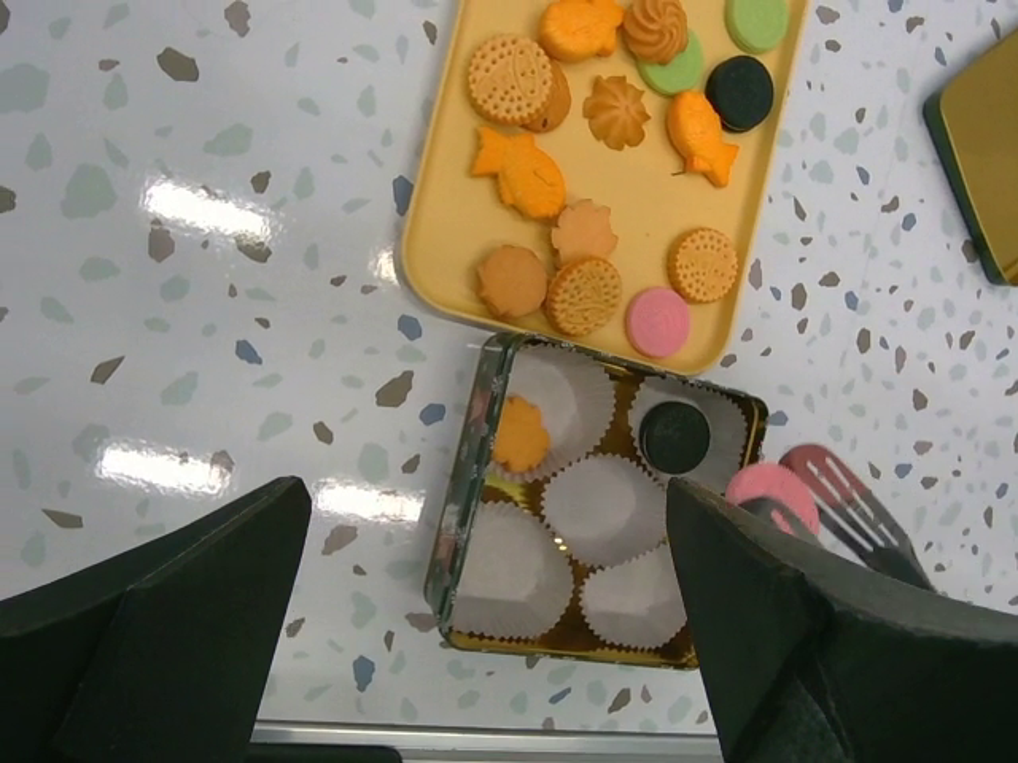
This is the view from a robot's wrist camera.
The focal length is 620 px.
To pass between the black cookie at pixel (740, 86) and the orange cookie at pixel (584, 293) without going around either, which side of the orange cookie at pixel (584, 293) should the fingers skim past, right or left? Right.
Which side of the photo is the black cookie at pixel (740, 86) on, left or right? Right.
